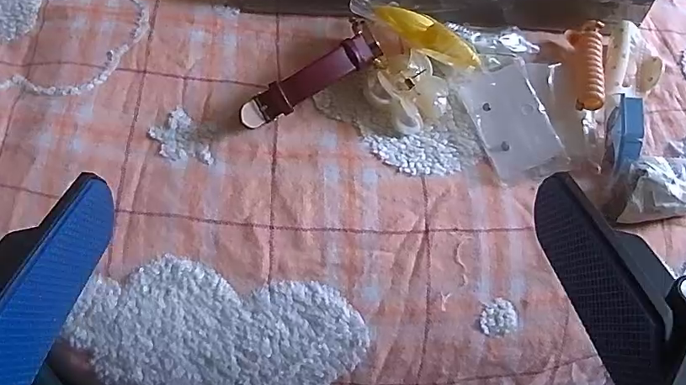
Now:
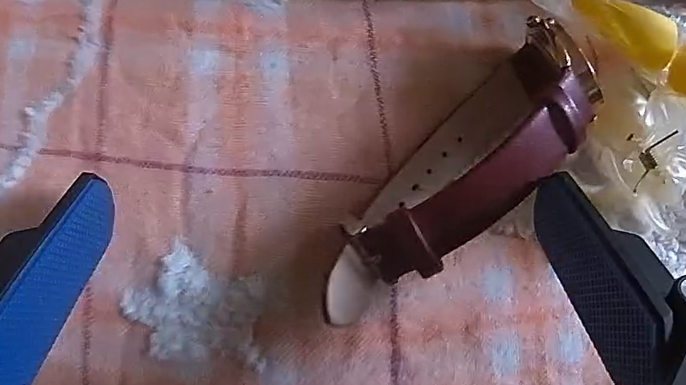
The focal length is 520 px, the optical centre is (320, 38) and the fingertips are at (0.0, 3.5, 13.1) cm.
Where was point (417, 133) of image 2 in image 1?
[293, 71]
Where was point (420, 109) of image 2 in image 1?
[296, 62]
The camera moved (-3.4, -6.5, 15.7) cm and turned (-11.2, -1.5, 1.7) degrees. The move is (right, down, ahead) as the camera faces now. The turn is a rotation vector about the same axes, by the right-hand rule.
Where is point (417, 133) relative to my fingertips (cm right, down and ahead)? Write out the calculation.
In image 1: (293, 71)
Lens distortion: small
Corrected for the turn = (293, 71) rotated by (11.2, 1.5, -1.7) degrees = (306, -30)
Parallax in y = -30 - 133 = -163 px
Pixels from centre = -30 - 38 = -68 px
Depth = (focal length * move down - pixels from centre * move ahead) / parallax = (520 * (-6.5) - (-68) * 15.7) / (-163) = (-3380 - (-1067.6)) / (-163) = -2312.4 / (-163) = 14.2 cm
Right of the camera = (x - centre x) * depth / focal length = (417 - 320) * 14.2 / 520 = 2.6 cm
Down from the camera = (y - centre y) * depth / focal length = (133 - 38) * 14.2 / 520 = 2.6 cm
From the fingertips = (right, down, depth) - fingertips = (2.6, 2.6, 14.2) - (0.0, 3.5, 13.1) = (2.6, -0.9, 1.1) cm
Is that point where the fingertips would close? maybe
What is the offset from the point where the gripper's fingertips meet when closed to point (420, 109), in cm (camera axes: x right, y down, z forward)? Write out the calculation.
In image 1: (296, 62)
Lens distortion: small
Corrected for the turn = (296, 62) rotated by (11.2, 1.5, -1.7) degrees = (309, -40)
Parallax in y = -40 - 109 = -149 px
Pixels from centre = -40 - 38 = -78 px
Depth = (focal length * move down - pixels from centre * move ahead) / parallax = (520 * (-6.5) - (-78) * 15.7) / (-149) = (-3380 - (-1224.6)) / (-149) = -2155.4 / (-149) = 14.5 cm
Right of the camera = (x - centre x) * depth / focal length = (420 - 320) * 14.5 / 520 = 2.8 cm
Down from the camera = (y - centre y) * depth / focal length = (109 - 38) * 14.5 / 520 = 2.0 cm
From the fingertips = (right, down, depth) - fingertips = (2.8, 2.0, 14.5) - (0.0, 3.5, 13.1) = (2.8, -1.5, 1.4) cm
Is that point where the fingertips would close? no
